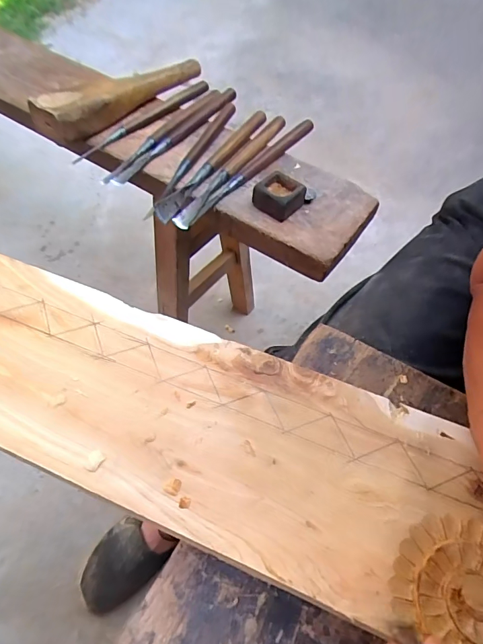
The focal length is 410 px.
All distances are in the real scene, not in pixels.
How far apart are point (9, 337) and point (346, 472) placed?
229mm

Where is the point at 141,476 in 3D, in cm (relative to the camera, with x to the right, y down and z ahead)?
(-5.5, 8.5, 22.8)

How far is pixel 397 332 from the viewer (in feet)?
1.186

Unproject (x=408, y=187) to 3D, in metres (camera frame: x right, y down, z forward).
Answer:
(0.548, -0.440, 1.358)

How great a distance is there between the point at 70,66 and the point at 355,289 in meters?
0.605

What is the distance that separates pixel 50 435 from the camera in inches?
9.40

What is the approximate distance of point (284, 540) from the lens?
0.213 metres

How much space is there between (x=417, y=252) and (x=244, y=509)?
29.9cm

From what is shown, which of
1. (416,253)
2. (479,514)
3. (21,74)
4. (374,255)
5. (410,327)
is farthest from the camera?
(374,255)

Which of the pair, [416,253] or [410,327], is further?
[416,253]

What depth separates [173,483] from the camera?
8.92 inches

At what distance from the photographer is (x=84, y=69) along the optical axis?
69.2cm

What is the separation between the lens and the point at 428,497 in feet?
0.749

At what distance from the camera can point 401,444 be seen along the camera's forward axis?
24.4cm

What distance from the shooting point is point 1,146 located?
52.97 inches

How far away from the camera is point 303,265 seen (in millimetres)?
473

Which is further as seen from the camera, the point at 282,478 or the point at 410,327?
the point at 410,327

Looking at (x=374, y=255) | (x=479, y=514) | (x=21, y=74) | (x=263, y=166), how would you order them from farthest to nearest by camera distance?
1. (x=374, y=255)
2. (x=21, y=74)
3. (x=263, y=166)
4. (x=479, y=514)

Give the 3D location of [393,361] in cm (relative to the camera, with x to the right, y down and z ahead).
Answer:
(12.4, 3.3, 33.8)

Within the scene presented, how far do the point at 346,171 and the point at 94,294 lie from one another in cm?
126.6

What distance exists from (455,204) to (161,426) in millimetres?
359

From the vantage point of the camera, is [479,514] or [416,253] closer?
[479,514]

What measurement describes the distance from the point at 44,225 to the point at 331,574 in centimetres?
120.5
